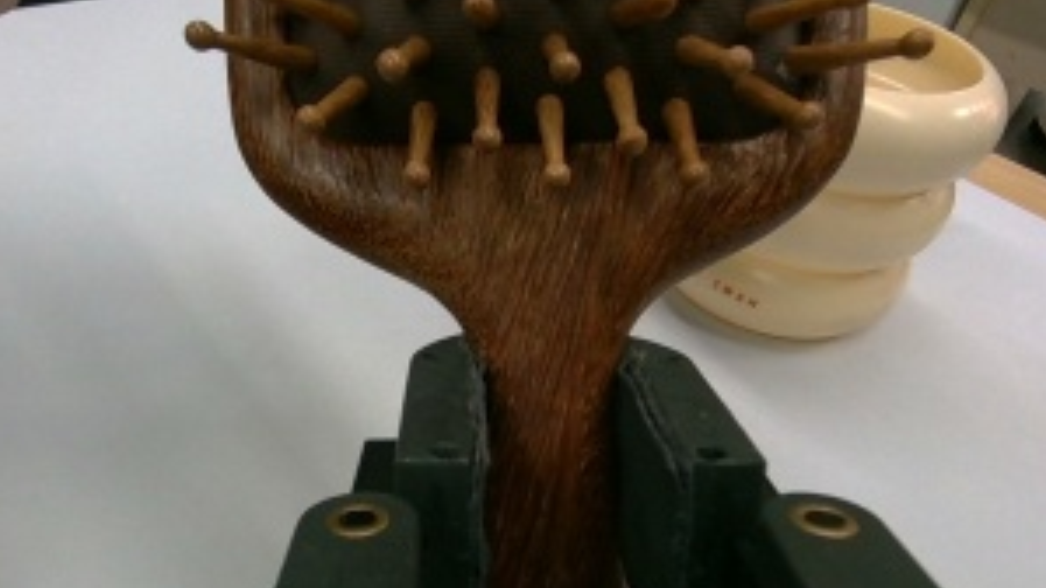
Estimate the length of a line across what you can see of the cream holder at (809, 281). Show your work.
Real span ≈ 11.8 cm
Opposite edges: (760, 331), (960, 39)
Span in the image = √((960 − 760)² + (331 − 39)²) = 354 px
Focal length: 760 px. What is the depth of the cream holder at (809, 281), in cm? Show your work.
Depth = focal length × real span ÷ span in the image = 760 × 11.8 ÷ 354 = 25.3 cm
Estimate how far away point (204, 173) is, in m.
0.34
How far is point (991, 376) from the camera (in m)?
0.29
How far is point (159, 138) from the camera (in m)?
0.35
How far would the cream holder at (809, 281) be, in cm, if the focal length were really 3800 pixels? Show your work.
Depth = focal length × real span ÷ span in the image = 3800 × 11.8 ÷ 354 = 126.7 cm
